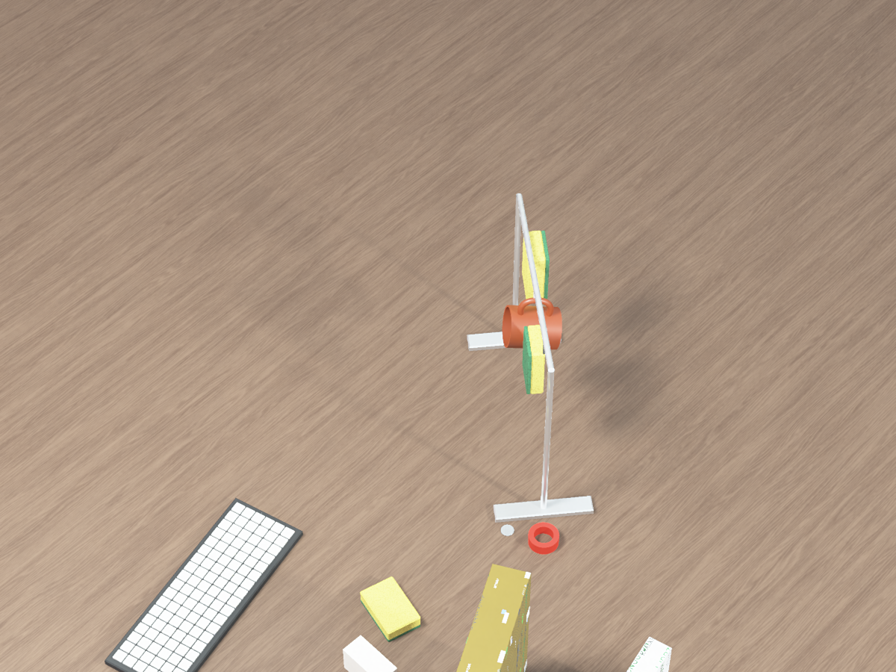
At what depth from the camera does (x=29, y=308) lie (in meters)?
3.877

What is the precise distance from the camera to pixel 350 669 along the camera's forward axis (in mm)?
3391

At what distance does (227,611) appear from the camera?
3.453 meters

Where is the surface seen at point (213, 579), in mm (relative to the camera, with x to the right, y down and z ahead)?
(-369, 383, 3492)

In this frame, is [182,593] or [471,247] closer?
[182,593]

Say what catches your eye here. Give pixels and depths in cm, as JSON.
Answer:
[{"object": "sponge", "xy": [390, 609], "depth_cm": 344.4}]

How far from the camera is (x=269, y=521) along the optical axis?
356.3 centimetres

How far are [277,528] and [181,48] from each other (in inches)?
46.21

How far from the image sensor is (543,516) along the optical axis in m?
3.582

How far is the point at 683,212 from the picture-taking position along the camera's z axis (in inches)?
158.43

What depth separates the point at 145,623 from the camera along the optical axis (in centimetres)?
344.0

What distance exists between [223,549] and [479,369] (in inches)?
22.15

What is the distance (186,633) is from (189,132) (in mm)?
1115

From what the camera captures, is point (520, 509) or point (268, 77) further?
point (268, 77)

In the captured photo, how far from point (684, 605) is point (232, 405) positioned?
0.837m

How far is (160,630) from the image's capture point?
343.3 cm

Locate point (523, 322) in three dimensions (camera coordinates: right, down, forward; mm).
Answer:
(118, -22, 3483)
